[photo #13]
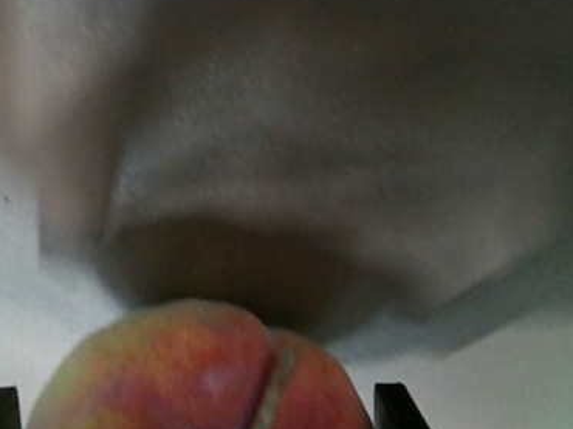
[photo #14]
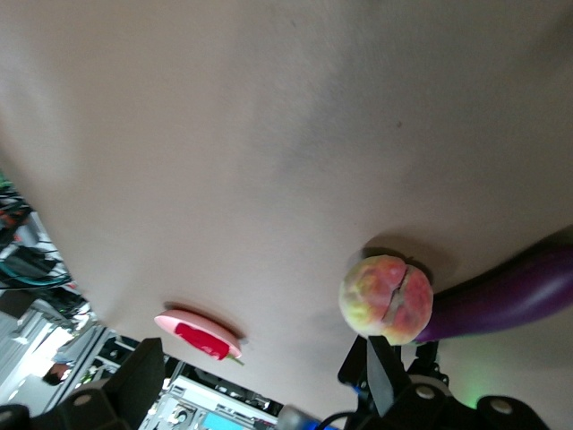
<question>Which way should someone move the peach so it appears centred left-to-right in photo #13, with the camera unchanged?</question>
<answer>Right</answer>
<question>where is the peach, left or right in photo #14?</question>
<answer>Right</answer>
